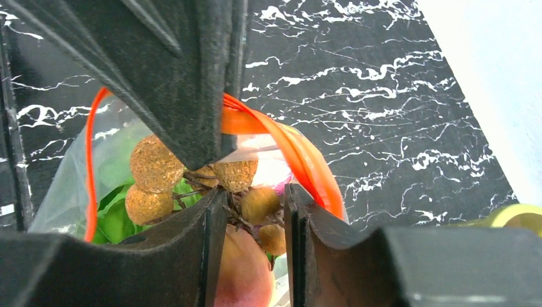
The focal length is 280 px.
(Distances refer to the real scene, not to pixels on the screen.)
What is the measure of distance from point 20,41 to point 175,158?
14.00 inches

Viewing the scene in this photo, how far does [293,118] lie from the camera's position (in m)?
0.407

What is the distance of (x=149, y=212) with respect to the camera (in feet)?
0.429

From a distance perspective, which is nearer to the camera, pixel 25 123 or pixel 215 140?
pixel 215 140

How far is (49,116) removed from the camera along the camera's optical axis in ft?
1.025

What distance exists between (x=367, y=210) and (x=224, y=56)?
0.375m

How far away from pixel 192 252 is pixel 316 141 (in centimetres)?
33.3

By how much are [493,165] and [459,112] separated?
4.47 inches

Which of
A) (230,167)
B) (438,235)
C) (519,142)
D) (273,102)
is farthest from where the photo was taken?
(519,142)

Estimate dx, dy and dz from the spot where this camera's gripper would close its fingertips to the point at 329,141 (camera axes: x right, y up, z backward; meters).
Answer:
(0.095, 0.039, -0.265)

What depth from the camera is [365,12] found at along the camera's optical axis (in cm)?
52.2

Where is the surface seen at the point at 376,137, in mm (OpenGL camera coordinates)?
(167, 31, -442)

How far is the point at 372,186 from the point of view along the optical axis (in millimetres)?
414

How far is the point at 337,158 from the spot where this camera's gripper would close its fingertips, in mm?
280

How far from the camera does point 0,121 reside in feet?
0.979

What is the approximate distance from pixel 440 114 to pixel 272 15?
13.62 inches

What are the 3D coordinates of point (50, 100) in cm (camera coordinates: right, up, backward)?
(-25.6, 6.4, -31.7)

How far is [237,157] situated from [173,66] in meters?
0.050

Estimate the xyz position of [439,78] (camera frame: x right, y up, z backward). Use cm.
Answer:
(32.5, 15.1, -53.1)

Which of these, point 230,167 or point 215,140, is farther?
point 230,167

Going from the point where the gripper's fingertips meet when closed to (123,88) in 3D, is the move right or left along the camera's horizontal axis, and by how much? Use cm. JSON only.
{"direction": "left", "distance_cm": 3.4}

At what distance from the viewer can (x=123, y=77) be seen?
0.078 meters

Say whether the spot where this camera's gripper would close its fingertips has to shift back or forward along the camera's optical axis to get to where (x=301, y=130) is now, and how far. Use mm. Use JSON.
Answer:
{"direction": "forward", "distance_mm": 256}

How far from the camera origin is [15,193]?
0.284 metres

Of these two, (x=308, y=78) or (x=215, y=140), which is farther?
(x=308, y=78)

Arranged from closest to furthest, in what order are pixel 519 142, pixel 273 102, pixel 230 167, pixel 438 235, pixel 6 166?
1. pixel 438 235
2. pixel 230 167
3. pixel 6 166
4. pixel 273 102
5. pixel 519 142

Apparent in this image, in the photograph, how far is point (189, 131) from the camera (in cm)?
8.1
